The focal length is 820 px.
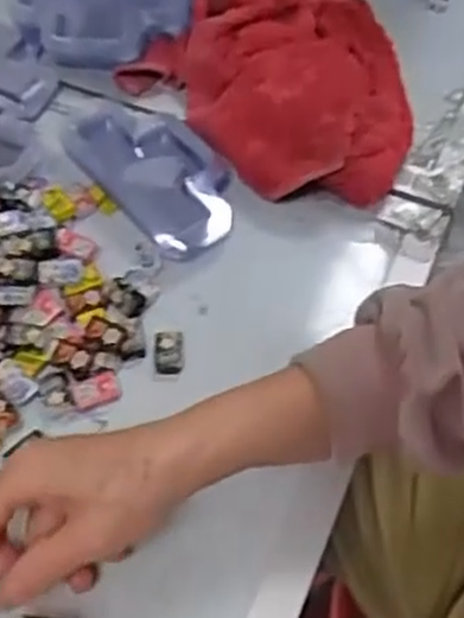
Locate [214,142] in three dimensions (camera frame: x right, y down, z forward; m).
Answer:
(-0.013, -0.117, 0.582)

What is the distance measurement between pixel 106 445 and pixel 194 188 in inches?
8.73

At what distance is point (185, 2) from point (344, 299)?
0.874 ft

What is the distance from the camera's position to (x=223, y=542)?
442 mm

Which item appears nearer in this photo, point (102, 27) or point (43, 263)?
point (43, 263)

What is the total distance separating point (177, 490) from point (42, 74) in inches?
14.82

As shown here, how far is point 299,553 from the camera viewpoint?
435mm

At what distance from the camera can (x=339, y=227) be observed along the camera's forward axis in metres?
0.569

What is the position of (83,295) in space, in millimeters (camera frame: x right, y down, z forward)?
(-94, -8, 523)

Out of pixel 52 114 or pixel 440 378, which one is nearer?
pixel 440 378

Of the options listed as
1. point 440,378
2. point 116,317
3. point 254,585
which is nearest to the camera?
point 440,378

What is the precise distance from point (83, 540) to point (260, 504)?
10.9 cm

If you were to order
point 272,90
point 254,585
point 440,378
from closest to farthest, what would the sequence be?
point 440,378
point 254,585
point 272,90

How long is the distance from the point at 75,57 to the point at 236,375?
281 millimetres

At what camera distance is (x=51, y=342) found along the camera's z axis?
49.5 cm

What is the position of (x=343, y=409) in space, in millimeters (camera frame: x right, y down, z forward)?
(55, 49, 403)

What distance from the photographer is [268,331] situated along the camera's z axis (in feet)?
1.770

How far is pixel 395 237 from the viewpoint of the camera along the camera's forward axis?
22.27 inches

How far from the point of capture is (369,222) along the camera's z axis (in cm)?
57.2

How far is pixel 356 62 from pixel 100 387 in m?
0.303

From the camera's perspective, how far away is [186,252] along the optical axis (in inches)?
20.91

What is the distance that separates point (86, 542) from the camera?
37.7 cm

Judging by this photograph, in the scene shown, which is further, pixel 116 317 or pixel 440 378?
pixel 116 317
